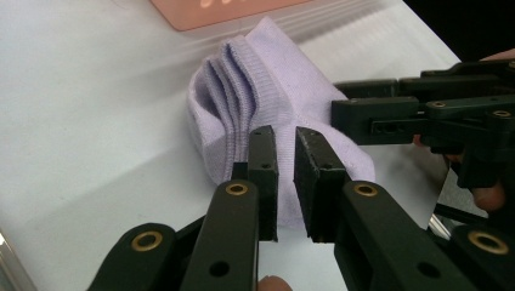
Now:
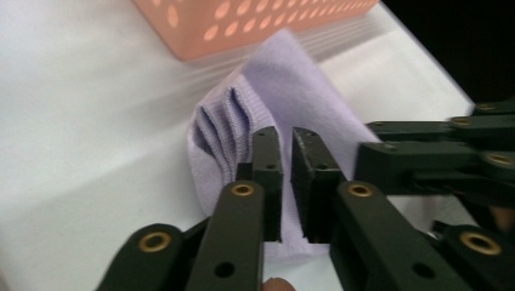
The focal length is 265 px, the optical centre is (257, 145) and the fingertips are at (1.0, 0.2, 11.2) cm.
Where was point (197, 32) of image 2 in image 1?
[192, 2]
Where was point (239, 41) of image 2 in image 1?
[236, 13]
